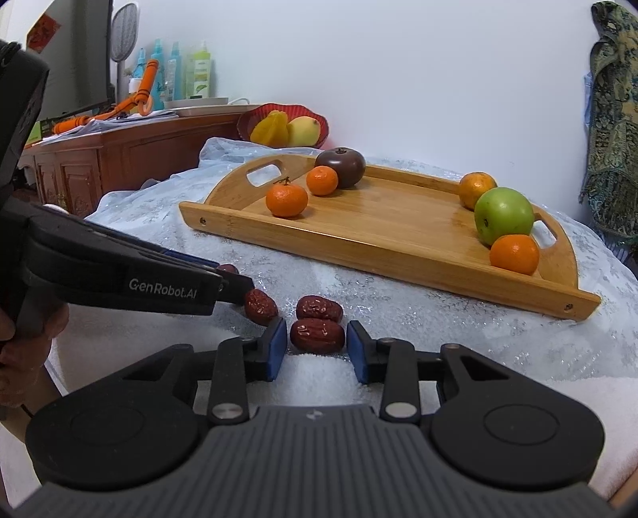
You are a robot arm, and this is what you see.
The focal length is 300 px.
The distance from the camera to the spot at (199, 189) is 0.384 metres.
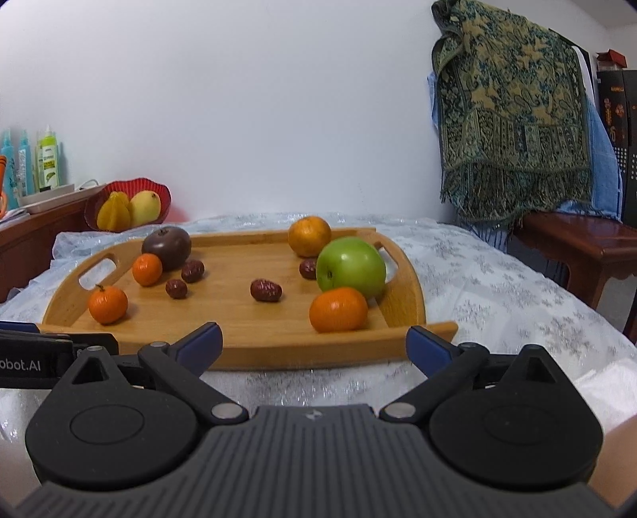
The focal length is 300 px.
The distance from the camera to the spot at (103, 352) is 0.074 metres.
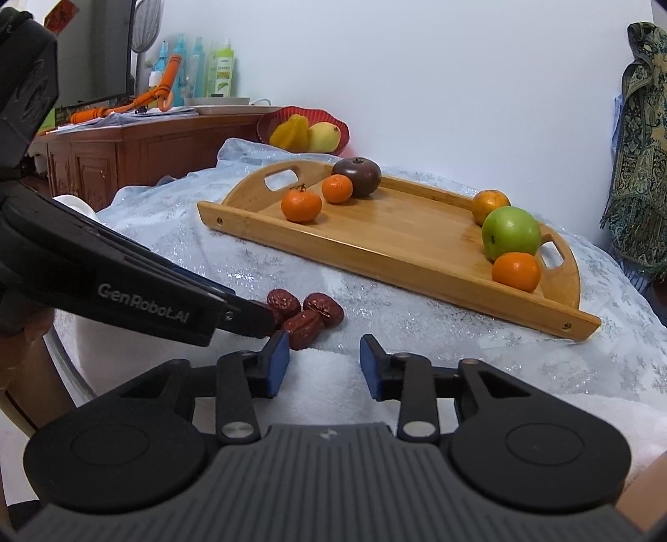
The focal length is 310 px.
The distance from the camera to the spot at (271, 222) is 0.257 metres.
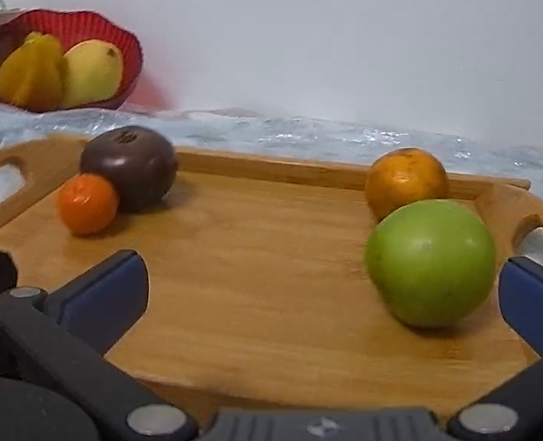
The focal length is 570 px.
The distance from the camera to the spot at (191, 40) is 0.752 metres.
